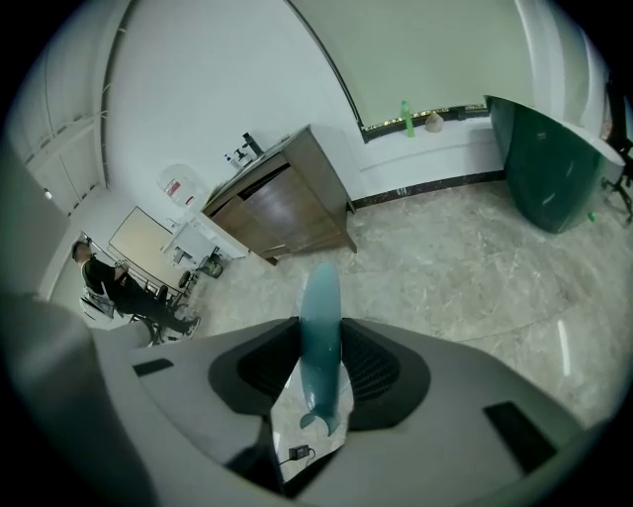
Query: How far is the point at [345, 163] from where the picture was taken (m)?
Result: 0.974
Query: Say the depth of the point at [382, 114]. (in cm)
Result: 77.0
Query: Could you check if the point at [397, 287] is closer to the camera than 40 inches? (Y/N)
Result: Y.
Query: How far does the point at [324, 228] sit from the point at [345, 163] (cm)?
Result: 52.7
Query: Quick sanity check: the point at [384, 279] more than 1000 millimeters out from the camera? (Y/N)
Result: N.
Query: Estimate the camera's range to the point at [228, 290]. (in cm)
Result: 151.8
